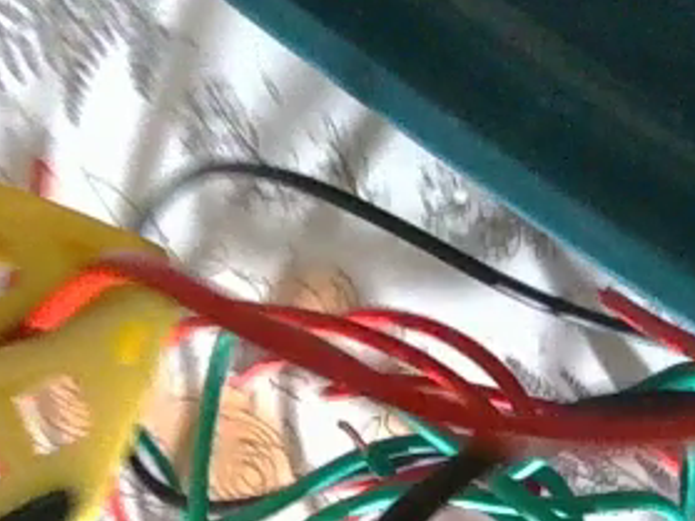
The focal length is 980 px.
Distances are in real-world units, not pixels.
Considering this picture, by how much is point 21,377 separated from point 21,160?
0.112 m

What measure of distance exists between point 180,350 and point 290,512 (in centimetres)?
4.1

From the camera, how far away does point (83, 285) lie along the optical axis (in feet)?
0.424

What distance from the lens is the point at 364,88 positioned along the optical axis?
0.130 meters

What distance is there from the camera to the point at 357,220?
0.632 feet

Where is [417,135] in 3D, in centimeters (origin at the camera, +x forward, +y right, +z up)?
(12.7, 0.9, 1.6)

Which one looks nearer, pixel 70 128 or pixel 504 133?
pixel 504 133

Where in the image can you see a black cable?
[402,517]

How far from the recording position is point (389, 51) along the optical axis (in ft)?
0.464

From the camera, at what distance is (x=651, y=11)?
0.559 ft

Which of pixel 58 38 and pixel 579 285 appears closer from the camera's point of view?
pixel 579 285

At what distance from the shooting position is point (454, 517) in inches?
7.33

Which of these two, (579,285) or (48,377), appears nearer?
(48,377)

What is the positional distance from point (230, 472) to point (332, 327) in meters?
0.040

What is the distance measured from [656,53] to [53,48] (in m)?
0.129

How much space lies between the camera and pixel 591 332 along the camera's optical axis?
0.177 meters

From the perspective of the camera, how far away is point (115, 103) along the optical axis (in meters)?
0.212

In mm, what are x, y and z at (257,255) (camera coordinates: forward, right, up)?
(200, -19, 1)
